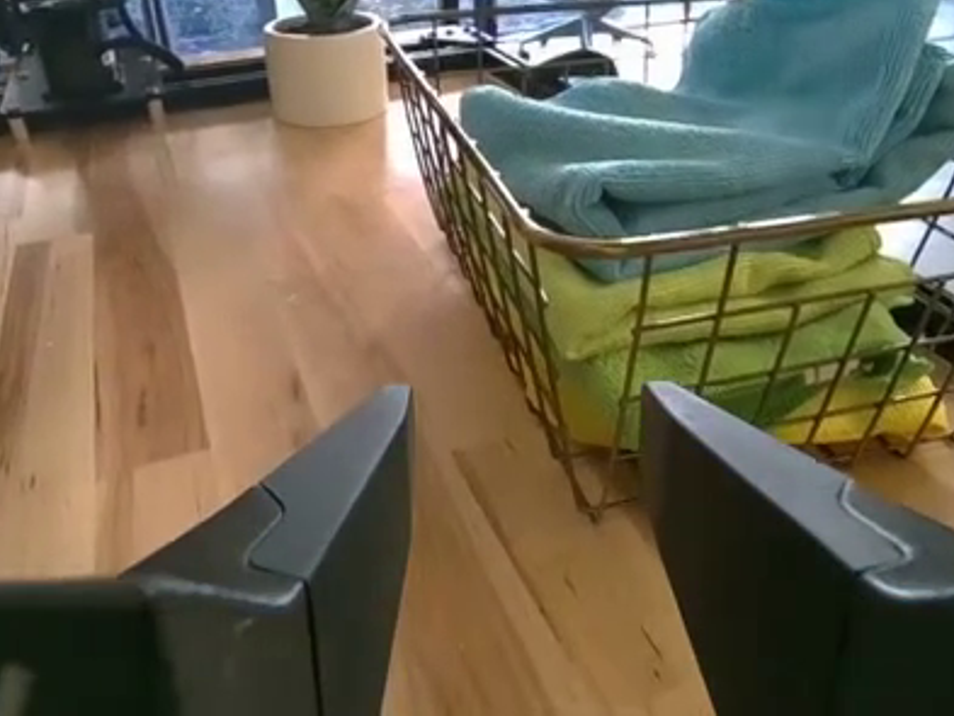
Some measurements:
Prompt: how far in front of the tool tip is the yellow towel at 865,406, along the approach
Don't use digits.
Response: fifteen centimetres

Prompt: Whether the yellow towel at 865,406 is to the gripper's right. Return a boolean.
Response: true

